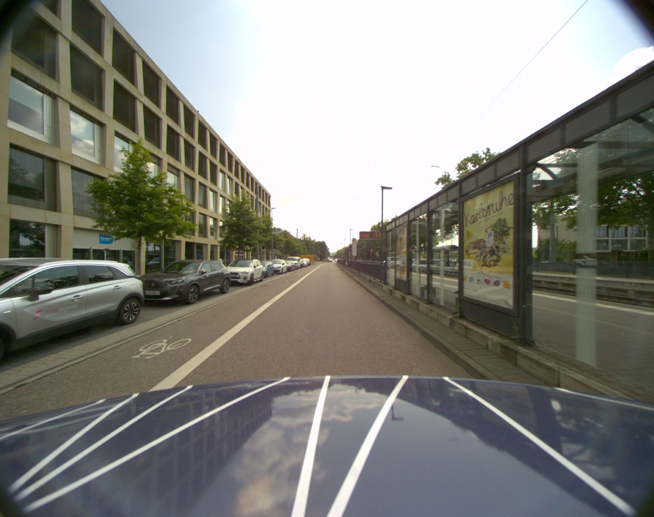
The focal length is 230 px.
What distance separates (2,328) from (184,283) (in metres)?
4.47

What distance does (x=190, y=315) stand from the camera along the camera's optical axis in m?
7.24

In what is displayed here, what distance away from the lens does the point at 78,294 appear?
4.52 m

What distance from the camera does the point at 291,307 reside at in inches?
315

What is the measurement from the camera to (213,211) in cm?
3149

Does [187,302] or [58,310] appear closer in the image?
[58,310]

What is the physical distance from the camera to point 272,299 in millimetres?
9953

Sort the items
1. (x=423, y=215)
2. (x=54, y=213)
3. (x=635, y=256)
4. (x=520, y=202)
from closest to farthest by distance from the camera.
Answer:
(x=520, y=202)
(x=423, y=215)
(x=54, y=213)
(x=635, y=256)

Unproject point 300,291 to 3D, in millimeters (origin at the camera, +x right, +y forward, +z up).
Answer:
(-1458, 12133, -1584)

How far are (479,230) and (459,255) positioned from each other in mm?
596

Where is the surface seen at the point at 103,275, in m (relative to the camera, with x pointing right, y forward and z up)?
(-5.10, 5.20, -0.32)

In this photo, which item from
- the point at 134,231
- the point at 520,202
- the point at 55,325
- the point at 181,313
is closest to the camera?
the point at 520,202

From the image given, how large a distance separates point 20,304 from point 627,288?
19.2 m

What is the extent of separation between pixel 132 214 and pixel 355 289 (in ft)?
37.5

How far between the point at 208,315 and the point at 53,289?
3393mm

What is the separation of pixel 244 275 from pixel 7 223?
11.1 m

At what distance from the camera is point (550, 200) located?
4.36 metres

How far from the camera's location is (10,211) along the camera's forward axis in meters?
11.2

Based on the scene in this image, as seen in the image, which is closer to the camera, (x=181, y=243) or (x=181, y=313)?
(x=181, y=313)

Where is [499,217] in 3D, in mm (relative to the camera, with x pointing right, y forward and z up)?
(2416, 3239, 615)

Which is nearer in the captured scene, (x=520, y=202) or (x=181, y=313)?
(x=520, y=202)

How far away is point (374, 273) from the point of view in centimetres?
1194

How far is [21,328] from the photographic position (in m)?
3.61
